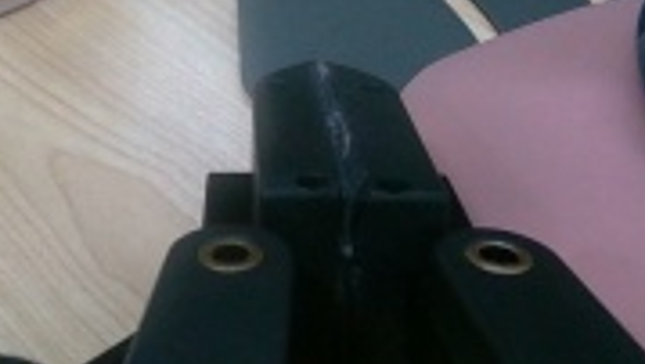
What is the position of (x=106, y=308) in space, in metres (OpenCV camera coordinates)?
(-0.047, 0.027, 0.171)

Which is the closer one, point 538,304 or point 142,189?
point 538,304

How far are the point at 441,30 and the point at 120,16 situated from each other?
89 millimetres

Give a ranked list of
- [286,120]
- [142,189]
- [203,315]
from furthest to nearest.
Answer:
[142,189]
[286,120]
[203,315]

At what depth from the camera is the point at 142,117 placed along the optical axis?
0.194m

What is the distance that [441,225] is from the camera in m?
0.082

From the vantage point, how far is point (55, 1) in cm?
20.7

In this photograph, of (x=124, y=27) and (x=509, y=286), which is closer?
(x=509, y=286)

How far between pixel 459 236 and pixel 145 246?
11.3cm

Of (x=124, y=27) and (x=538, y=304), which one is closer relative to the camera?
(x=538, y=304)

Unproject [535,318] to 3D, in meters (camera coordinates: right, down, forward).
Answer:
(0.017, 0.011, 0.068)

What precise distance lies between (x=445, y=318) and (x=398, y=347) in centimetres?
1.3

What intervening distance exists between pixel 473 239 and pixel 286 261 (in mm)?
19

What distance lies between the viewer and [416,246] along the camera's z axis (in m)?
0.082

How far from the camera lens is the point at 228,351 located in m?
0.062

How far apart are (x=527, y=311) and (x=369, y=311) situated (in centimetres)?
1.9

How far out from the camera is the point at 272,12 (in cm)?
21.3

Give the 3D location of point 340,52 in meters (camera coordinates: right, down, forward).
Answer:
(0.004, -0.035, 0.210)

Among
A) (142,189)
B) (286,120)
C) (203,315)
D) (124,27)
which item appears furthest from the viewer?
(124,27)

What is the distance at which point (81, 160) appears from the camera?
0.186m

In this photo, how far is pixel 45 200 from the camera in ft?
0.589

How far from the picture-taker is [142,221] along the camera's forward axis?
0.181 metres

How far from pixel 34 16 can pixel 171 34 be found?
0.038 metres
